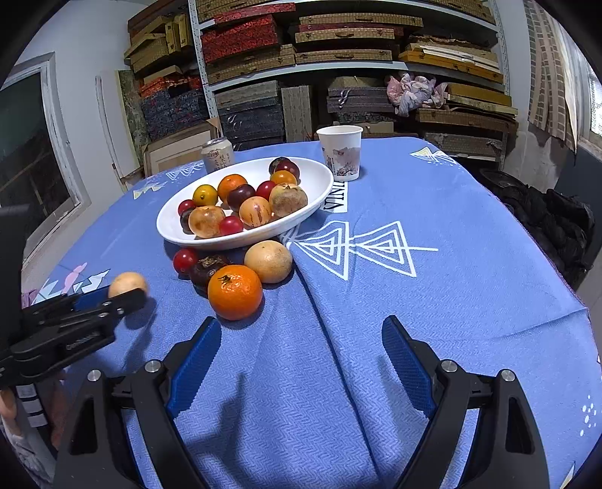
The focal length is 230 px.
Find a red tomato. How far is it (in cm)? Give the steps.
Pixel: (230, 225)
Edge pixels: (219, 228), (242, 221)
Size in the image = √((242 - 219)² + (228 - 221)²) = 24 px
True size ≈ 2.6 cm
Depth = focal length · true size / size in the image = 230 · 2.6 / 24 = 24.9 cm
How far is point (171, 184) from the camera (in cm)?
49.7
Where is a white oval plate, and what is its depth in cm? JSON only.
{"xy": [316, 179], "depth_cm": 32.5}
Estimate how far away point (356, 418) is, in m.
0.11
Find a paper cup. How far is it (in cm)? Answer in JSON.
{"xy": [341, 141], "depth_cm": 30.8}
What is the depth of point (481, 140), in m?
0.92
